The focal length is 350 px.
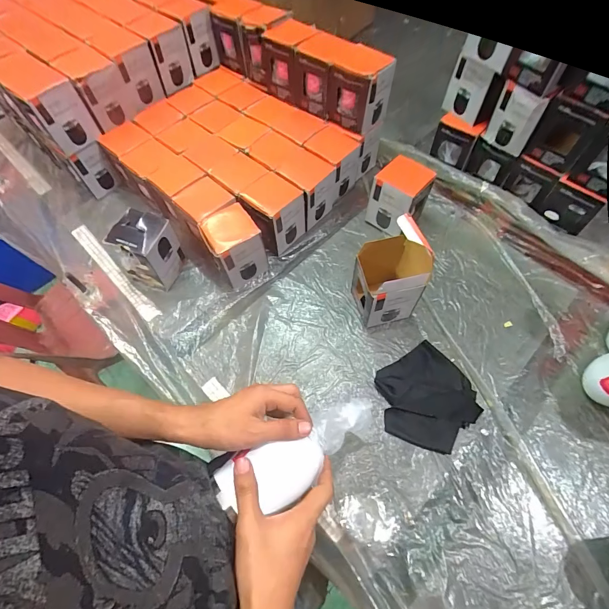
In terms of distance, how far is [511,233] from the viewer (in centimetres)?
76.9

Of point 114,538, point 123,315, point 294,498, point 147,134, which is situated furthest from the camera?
point 147,134

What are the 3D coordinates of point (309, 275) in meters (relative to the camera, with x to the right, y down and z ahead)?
(0.010, -0.062, 0.730)

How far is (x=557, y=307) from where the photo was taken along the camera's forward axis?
0.676 metres

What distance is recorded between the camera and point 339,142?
740mm

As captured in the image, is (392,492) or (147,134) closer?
(392,492)

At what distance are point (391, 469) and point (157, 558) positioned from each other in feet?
1.299

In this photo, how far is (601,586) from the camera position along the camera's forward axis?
18.68 inches

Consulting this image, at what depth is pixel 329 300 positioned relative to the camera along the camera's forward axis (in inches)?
27.55

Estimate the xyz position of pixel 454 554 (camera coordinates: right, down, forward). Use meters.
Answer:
(0.212, 0.355, 0.490)

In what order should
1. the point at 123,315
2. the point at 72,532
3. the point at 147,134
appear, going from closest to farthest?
the point at 72,532 < the point at 123,315 < the point at 147,134

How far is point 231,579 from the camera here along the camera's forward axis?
0.295m

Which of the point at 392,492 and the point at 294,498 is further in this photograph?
the point at 392,492

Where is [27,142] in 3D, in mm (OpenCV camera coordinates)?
(-811, -474, 1011)

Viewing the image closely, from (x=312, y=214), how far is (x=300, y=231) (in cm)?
4.6

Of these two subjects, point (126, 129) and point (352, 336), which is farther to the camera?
point (126, 129)

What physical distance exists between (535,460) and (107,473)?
597 millimetres

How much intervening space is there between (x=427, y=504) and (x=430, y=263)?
0.365 meters

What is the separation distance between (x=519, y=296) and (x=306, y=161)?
1.707ft

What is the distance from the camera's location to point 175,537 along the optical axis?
273 millimetres

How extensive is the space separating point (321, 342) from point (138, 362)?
1.215 ft

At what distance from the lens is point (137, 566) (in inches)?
9.04

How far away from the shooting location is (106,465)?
25.2 cm
